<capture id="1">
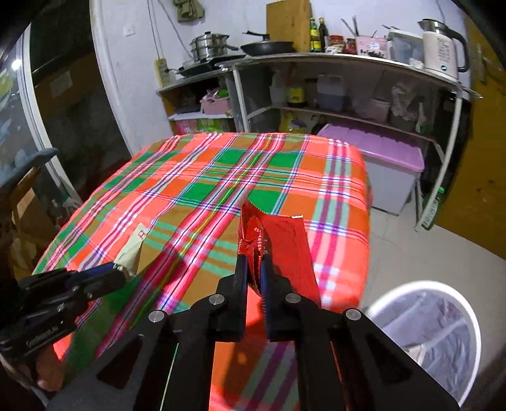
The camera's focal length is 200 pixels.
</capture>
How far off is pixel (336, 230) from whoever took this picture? 0.203 m
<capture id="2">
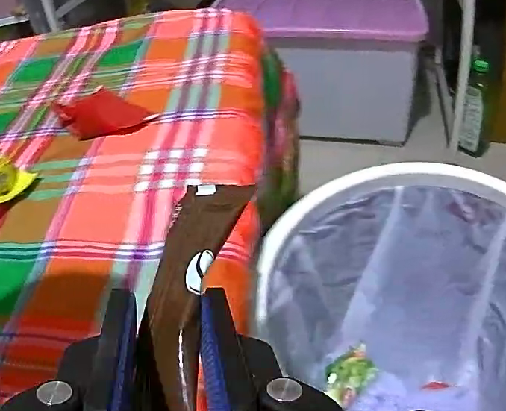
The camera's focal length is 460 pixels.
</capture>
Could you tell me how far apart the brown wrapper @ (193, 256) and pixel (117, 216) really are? 0.168 m
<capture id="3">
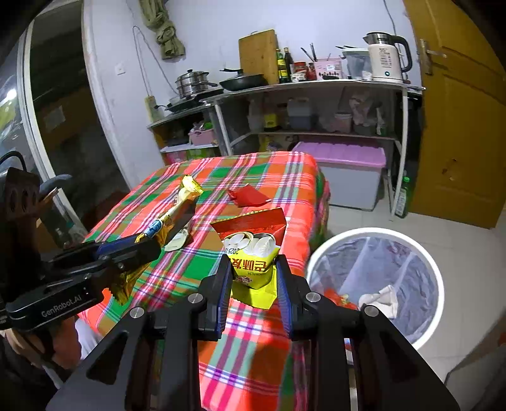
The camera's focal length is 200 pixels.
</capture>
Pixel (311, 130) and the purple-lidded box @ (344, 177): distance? 0.387 m
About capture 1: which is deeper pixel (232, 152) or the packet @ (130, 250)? pixel (232, 152)
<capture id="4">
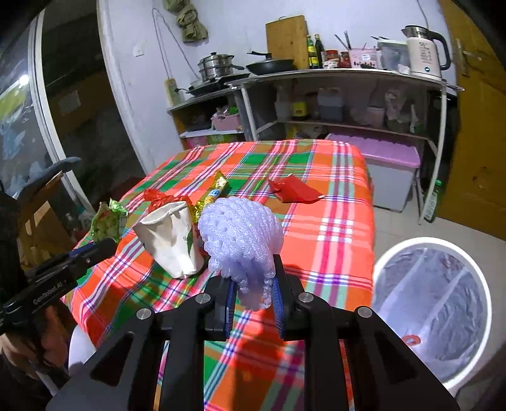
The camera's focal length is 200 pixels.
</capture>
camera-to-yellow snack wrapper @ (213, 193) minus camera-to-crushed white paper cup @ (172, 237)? 0.097 m
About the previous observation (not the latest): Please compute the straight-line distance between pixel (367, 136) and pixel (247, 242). 1.134 m
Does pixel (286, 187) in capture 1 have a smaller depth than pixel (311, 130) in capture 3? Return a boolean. true
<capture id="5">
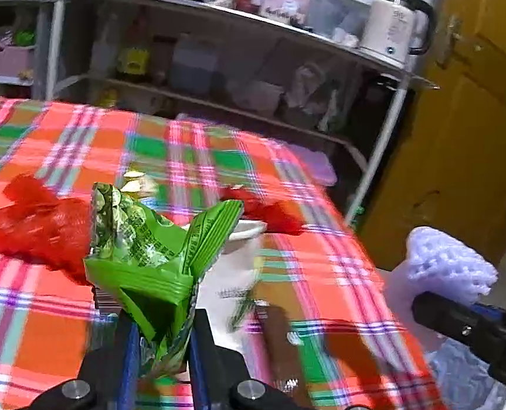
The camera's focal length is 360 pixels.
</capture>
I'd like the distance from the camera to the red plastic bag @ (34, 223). 0.205 m
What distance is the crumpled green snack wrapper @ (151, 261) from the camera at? 0.103 m
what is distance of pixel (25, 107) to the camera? 0.436 m
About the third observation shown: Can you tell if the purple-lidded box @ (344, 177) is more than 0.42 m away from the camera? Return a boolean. true
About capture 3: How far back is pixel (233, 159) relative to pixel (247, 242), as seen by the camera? 0.464 m
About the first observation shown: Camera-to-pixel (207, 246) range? 0.218 m
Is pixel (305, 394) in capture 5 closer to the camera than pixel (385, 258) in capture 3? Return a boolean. true
